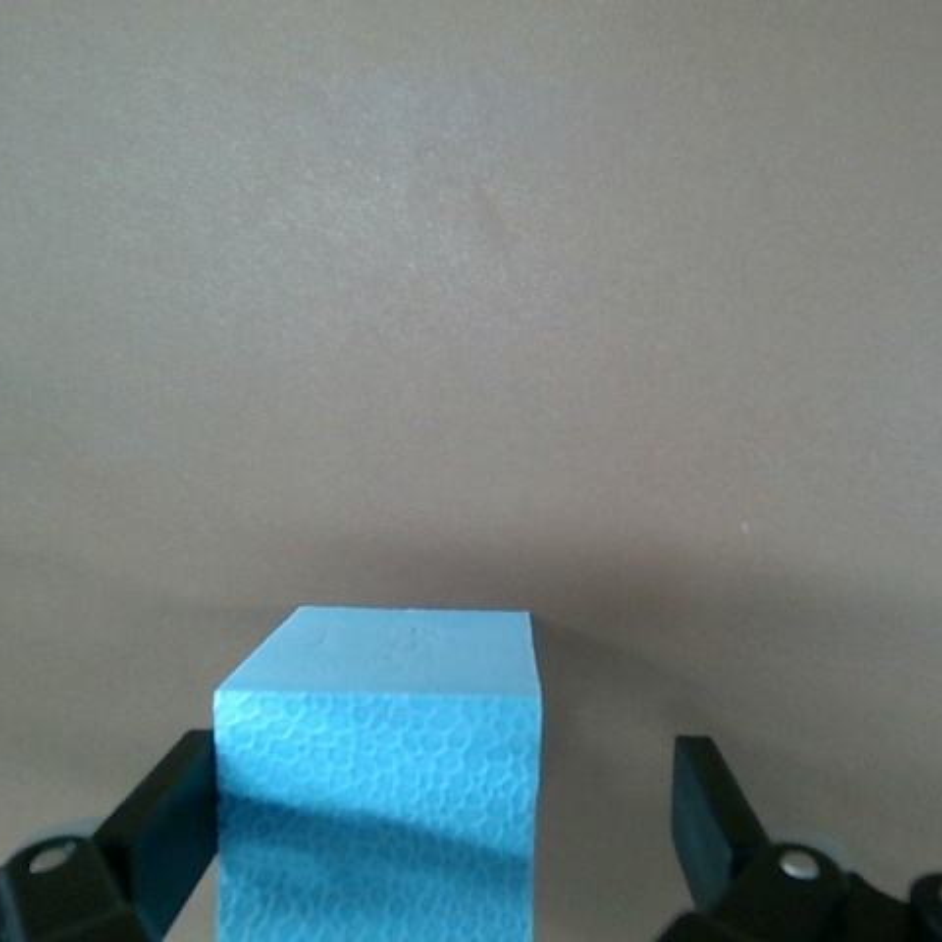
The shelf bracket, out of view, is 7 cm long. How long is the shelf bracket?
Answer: The shelf bracket is 7 cm long.
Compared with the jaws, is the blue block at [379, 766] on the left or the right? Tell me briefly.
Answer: From what I can see, left.
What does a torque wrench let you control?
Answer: How tightly a fastener is turned
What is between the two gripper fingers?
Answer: A blue textured block
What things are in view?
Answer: Blue block, two black gripper fingers, plain brownish-grey surface
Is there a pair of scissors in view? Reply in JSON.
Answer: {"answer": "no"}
